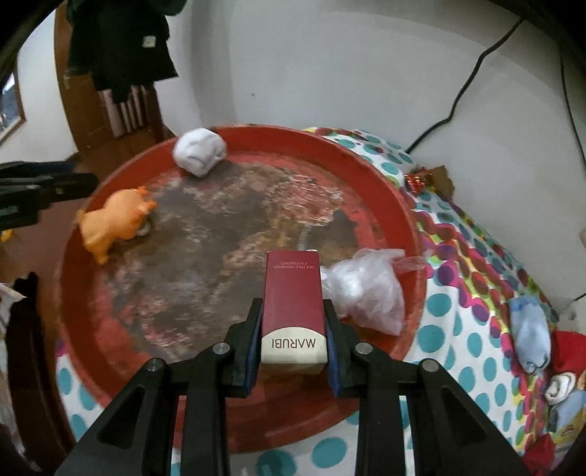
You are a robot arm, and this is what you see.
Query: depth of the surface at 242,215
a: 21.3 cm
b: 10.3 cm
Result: a
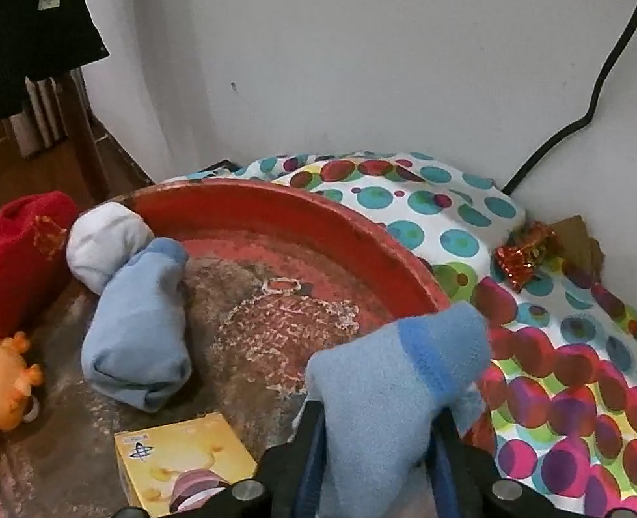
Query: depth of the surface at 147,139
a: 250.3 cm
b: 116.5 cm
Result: b
